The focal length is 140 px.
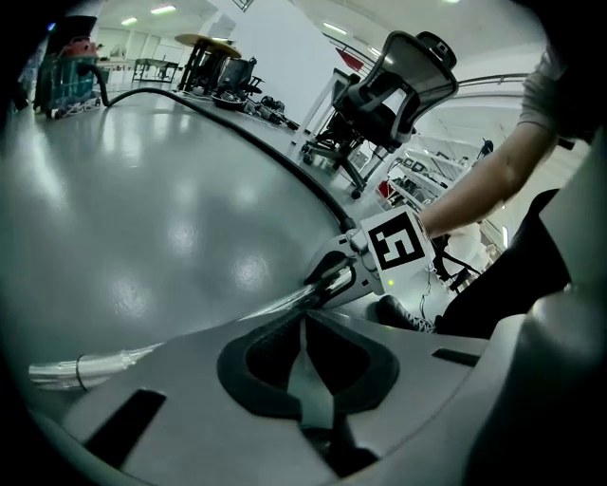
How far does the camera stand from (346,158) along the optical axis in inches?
38.10

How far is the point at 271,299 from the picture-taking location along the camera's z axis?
0.238 meters

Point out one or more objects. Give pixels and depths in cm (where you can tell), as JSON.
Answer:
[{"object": "wand", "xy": [85, 366]}, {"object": "office chair", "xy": [393, 94]}, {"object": "vacuum cleaner", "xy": [65, 57]}, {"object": "hose", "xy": [237, 127], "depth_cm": 61.5}]

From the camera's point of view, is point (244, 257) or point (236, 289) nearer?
point (236, 289)

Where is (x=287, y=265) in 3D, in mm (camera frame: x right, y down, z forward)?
(-35, 55, 300)

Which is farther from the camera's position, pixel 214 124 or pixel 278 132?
pixel 278 132

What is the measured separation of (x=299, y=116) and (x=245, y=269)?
180.79 inches

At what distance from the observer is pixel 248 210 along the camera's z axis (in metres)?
0.342

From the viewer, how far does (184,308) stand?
0.158 meters

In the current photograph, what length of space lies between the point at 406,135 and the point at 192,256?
1153 millimetres

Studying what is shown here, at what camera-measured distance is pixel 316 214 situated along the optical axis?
0.482 m

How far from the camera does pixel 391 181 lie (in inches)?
105.22

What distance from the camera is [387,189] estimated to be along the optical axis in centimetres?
284.6

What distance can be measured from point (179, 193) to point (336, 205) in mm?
464

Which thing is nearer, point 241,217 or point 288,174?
point 241,217

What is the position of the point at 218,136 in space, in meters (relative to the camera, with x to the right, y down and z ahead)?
(-0.406, -0.492, 0.534)

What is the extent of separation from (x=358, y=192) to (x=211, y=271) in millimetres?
883

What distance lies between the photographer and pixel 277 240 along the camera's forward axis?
1.080 feet
